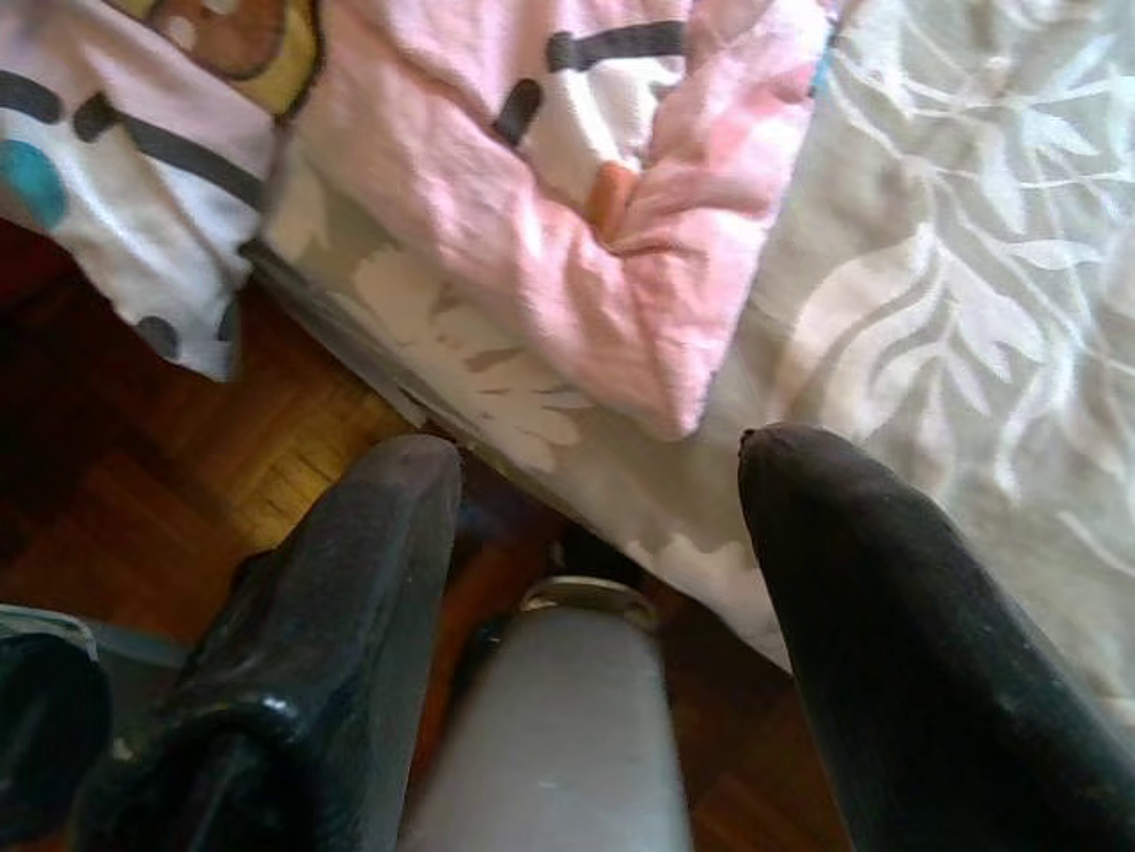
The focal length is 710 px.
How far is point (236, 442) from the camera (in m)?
0.659
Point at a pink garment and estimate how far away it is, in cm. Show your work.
Position in the image: (628, 302)
Edges: (322, 79), (769, 229)
Apparent size = √((769 - 322)² + (229 - 79)²) = 471 px
True size ≈ 14.0 cm
Distance from the camera = focal length · true size / apparent size = 710 · 14.0 / 471 = 21.1 cm
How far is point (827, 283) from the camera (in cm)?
22.4
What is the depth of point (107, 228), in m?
0.225
